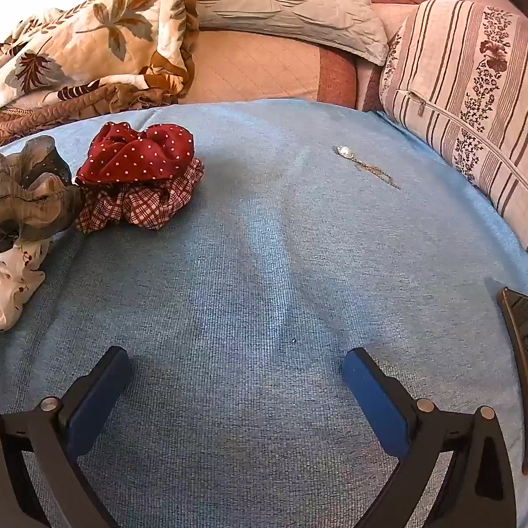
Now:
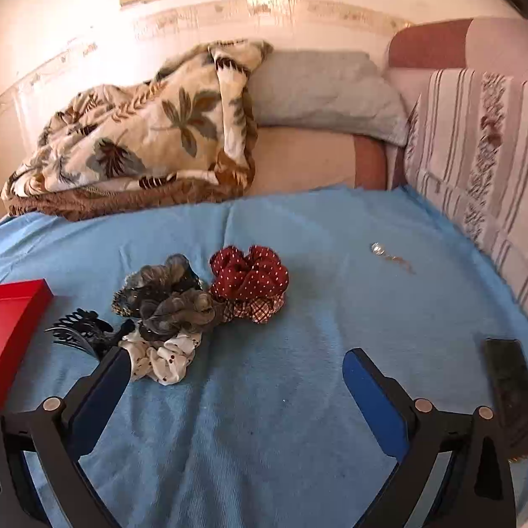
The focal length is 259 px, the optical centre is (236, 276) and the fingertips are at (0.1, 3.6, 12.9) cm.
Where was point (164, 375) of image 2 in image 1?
out of view
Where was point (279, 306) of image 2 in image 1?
[181, 201]
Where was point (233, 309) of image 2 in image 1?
[103, 204]
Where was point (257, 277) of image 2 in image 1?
[140, 148]
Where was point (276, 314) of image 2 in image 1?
[177, 215]
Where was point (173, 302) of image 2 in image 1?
out of view
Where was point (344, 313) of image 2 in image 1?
[293, 222]
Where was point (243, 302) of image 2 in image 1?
[118, 193]
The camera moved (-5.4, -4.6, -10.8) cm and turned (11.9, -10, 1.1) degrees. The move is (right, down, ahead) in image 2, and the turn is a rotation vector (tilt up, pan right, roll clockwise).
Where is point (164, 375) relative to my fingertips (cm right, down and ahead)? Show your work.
In image 1: out of view, so can't triangulate
Depth ~ 21.8 cm
Right of the camera ~ -6.6 cm
Down from the camera ~ 9.1 cm
From the fingertips = (right, down, depth) - fingertips = (-6.6, 9.1, 21.8) - (0.1, 3.6, 12.9) = (-6.7, 5.5, 8.9) cm
Would the fingertips close on that exact spot? no
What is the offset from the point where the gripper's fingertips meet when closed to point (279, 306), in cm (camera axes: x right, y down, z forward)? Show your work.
In image 1: (181, 201)
Lens distortion: small
With the camera's turn undone = (181, 201) rotated by (-11.9, 10, -1.1) degrees = (227, 258)
Parallax in x = 227 - 279 = -52 px
Pixels from centre = 227 - 236 = -9 px
Depth = (focal length * move right - pixels from centre * move ahead) / parallax = (259 * (-5.4) - (-9) * (-10.8)) / (-52) = (-1398.6 - 97.2) / (-52) = -1495.8 / (-52) = 28.8 cm
Right of the camera = (x - centre x) * depth / focal length = (279 - 236) * 28.8 / 259 = 4.8 cm
Down from the camera = (y - centre y) * depth / focal length = (306 - 276) * 28.8 / 259 = 3.3 cm
From the fingertips = (right, down, depth) - fingertips = (4.8, 3.3, 28.8) - (0.1, 3.6, 12.9) = (4.7, -0.3, 15.9) cm
Would the fingertips close on that exact spot? no
